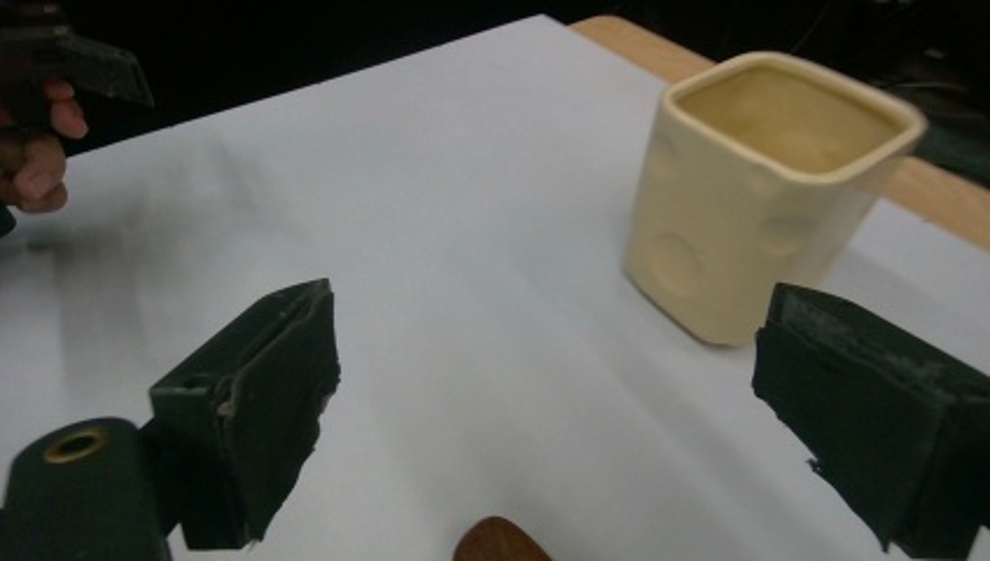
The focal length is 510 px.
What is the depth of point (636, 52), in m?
0.503
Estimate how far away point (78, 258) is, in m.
0.312
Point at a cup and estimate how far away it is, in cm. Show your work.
Position in the image: (781, 141)
Endpoints: (654, 119), (841, 248)
Size in pixels = √((841 − 654)² + (248 − 119)²) = 227 px
True size ≈ 10.1 cm
Depth = focal length × true size / size in pixels = 510 × 10.1 / 227 = 22.7 cm
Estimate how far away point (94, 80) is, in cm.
24.6
